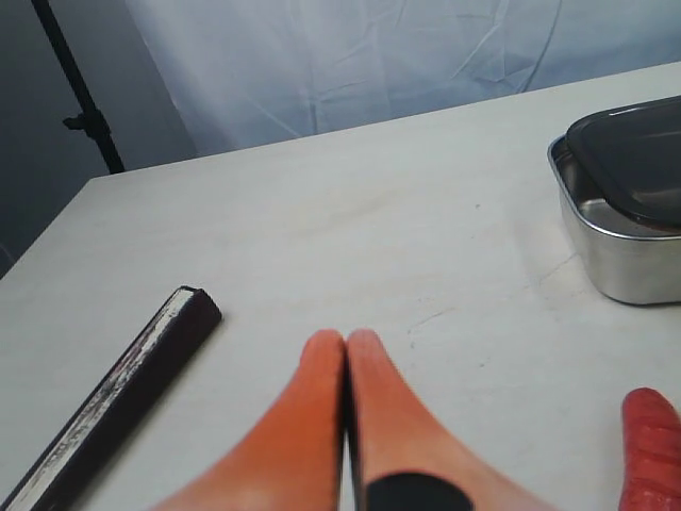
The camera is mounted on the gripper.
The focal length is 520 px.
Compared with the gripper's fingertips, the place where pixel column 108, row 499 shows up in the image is lower.
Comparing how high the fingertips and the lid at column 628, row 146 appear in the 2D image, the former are lower.
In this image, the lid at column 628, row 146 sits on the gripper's right.
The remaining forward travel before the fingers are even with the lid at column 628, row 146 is 26cm.
